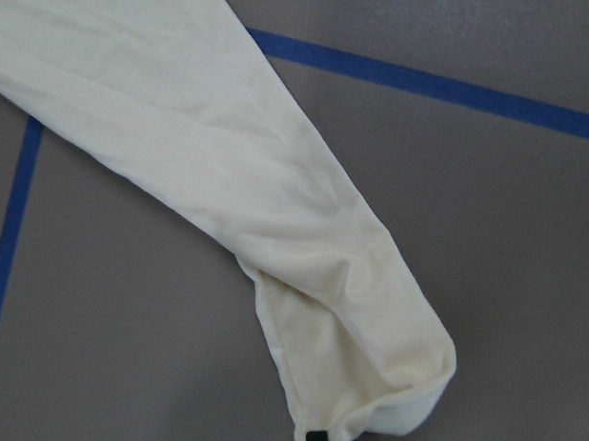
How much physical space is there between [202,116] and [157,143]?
2.5 cm

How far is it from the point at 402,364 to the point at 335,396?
0.111 ft

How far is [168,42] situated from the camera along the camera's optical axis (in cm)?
20.7

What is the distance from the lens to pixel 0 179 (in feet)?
0.736

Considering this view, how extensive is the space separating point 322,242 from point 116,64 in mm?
130

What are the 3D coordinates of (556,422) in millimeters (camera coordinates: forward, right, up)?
(196, 116, -90)

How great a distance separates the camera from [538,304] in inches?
7.66

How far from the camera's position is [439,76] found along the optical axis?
0.638ft

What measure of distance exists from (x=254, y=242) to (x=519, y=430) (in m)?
0.146

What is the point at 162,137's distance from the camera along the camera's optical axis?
0.206 metres

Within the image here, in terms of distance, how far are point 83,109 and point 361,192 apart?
0.456 ft

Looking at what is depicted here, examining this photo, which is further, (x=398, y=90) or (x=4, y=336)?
(x=4, y=336)

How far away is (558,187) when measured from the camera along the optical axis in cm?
19.1

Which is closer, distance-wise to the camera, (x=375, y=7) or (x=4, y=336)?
(x=375, y=7)

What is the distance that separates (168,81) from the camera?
8.13 inches

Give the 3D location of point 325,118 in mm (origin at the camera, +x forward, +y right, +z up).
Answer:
(202, 14, 47)

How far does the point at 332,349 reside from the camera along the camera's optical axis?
19.7 cm

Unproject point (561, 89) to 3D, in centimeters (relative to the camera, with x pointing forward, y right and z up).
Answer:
(18.9, 11.5, 5.6)

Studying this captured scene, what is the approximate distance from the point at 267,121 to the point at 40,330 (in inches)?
6.22

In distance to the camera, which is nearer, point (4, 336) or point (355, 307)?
point (355, 307)

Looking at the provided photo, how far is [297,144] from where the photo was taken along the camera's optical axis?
19.9 centimetres
